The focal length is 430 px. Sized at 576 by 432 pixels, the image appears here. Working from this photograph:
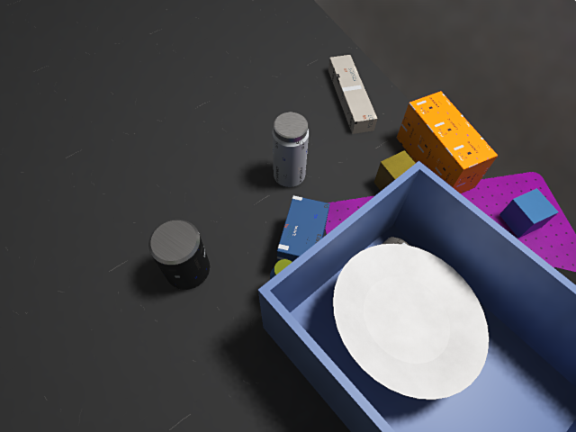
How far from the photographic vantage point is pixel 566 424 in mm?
599

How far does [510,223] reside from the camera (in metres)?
0.753

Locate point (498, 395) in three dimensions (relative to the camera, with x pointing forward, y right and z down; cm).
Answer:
(61.7, 30.4, 26.0)

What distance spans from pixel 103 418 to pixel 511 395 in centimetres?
58.5

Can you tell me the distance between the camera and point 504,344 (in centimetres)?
65.4

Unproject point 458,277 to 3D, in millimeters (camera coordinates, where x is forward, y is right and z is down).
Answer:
(643, 258, 93)

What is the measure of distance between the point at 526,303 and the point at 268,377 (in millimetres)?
384

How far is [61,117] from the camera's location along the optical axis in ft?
2.877

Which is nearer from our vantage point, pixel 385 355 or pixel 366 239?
pixel 385 355

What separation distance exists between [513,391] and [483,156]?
36.7 centimetres

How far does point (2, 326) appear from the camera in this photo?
0.662 meters

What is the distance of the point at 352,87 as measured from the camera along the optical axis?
0.879 m

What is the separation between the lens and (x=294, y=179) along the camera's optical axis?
2.534ft

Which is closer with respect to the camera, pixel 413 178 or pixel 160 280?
pixel 413 178

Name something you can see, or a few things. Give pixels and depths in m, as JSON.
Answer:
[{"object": "box", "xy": [352, 94], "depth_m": 0.869}, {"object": "cube", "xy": [528, 212], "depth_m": 0.713}, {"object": "can", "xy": [180, 254], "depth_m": 0.607}, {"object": "plate", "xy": [410, 321], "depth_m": 0.604}]

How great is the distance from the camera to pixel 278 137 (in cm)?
68.5

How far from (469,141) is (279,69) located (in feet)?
1.468

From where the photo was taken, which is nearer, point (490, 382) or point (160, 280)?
point (490, 382)
